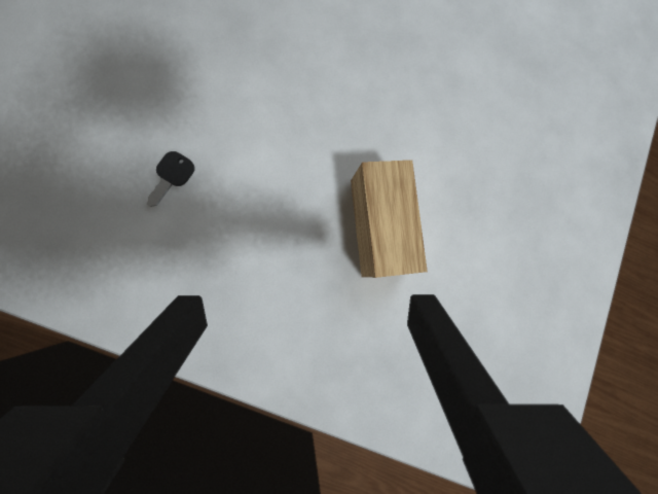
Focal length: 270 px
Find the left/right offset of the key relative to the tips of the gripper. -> 10.2 centimetres left.
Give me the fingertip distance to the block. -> 8.8 centimetres.
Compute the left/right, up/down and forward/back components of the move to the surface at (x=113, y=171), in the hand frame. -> 14.2 centimetres left, then 5.1 centimetres up, then 9.5 centimetres forward.
